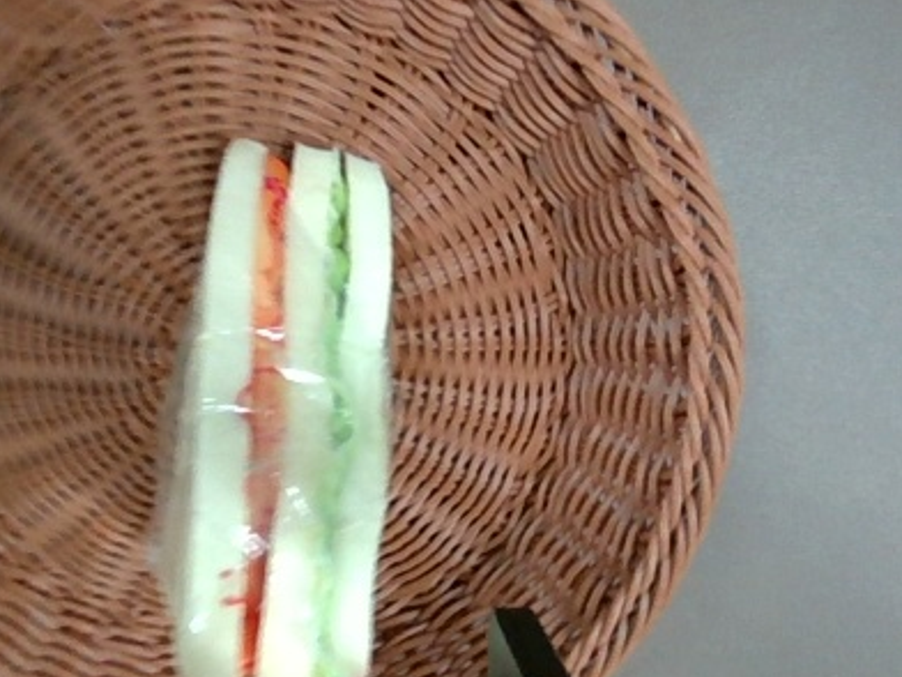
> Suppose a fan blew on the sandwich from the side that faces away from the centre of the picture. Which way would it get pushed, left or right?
Right.
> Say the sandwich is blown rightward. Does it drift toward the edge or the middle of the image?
The middle.
